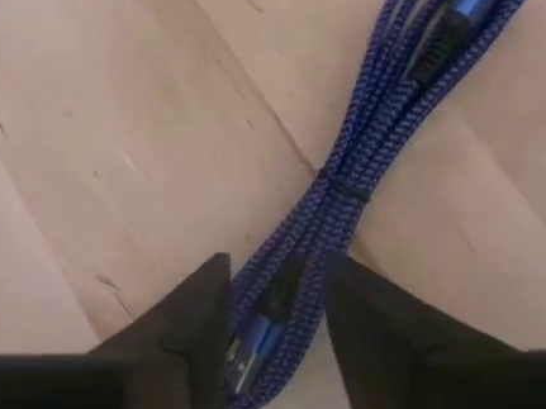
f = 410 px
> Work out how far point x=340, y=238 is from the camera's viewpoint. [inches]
about 4.7 inches
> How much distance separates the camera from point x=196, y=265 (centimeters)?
about 13.6 centimeters
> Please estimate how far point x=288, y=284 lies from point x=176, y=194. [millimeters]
about 50 millimeters
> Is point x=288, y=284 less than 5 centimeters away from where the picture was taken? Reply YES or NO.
NO
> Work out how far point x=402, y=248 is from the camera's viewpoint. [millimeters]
about 130 millimeters
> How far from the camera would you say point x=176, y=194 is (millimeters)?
about 138 millimeters
